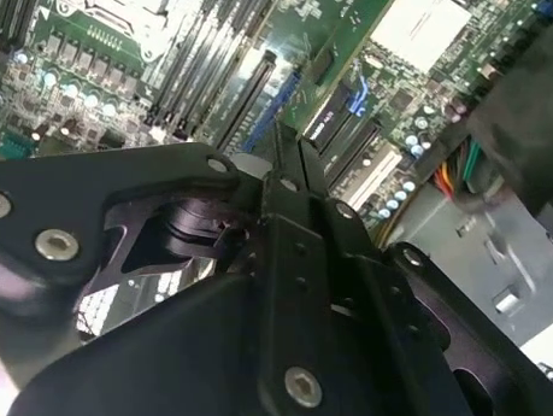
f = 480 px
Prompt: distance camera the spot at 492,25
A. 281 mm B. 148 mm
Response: A. 281 mm

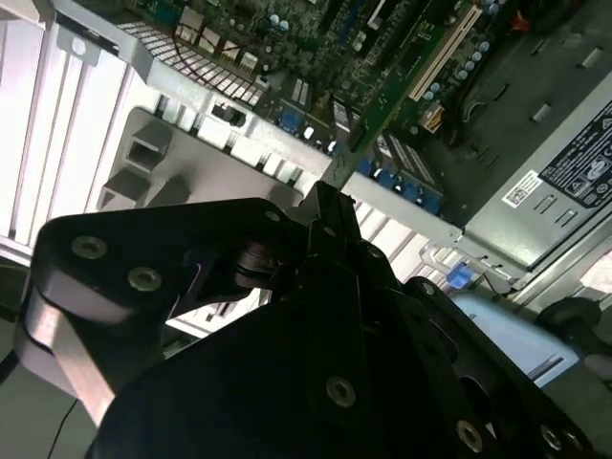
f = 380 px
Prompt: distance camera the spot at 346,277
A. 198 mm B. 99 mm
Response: B. 99 mm

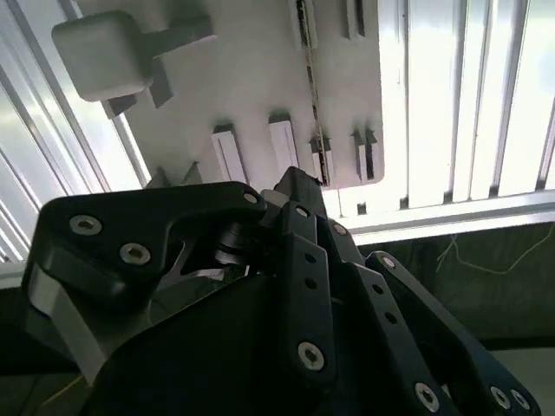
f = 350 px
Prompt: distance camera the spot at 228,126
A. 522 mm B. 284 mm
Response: B. 284 mm

